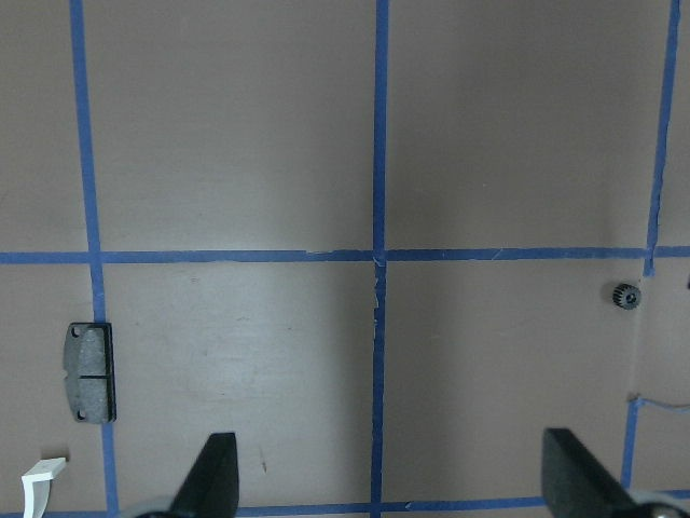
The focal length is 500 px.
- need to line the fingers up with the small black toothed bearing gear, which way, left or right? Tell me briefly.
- Easy: right.
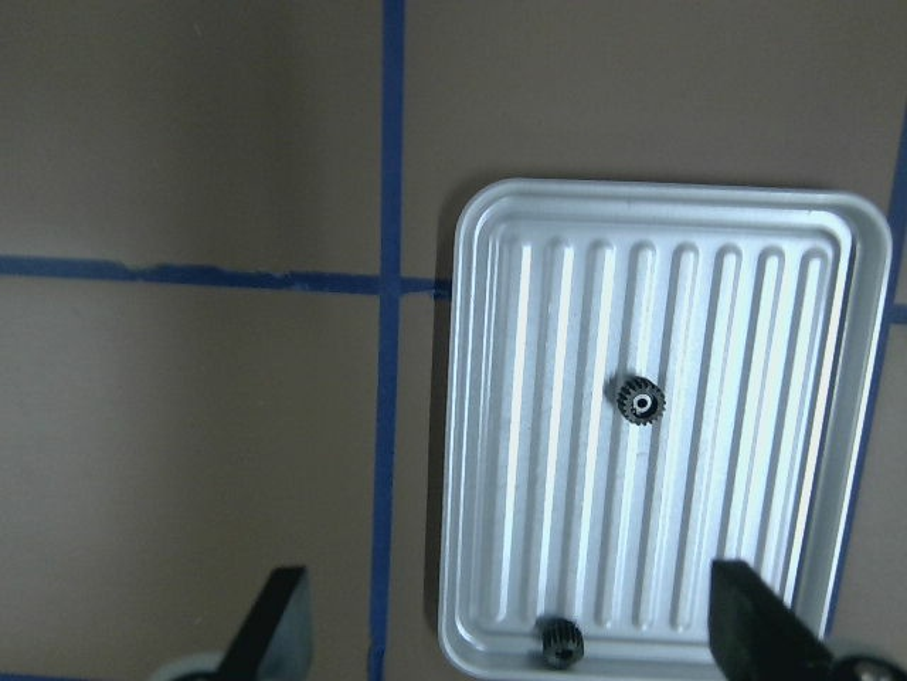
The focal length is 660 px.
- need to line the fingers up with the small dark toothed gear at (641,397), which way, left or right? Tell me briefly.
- Easy: right.
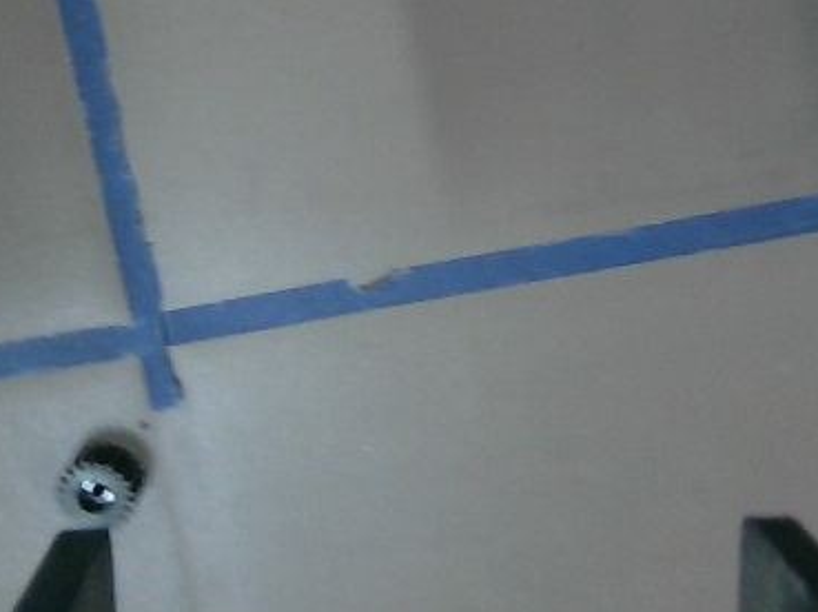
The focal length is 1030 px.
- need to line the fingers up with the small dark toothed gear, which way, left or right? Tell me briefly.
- Easy: left.
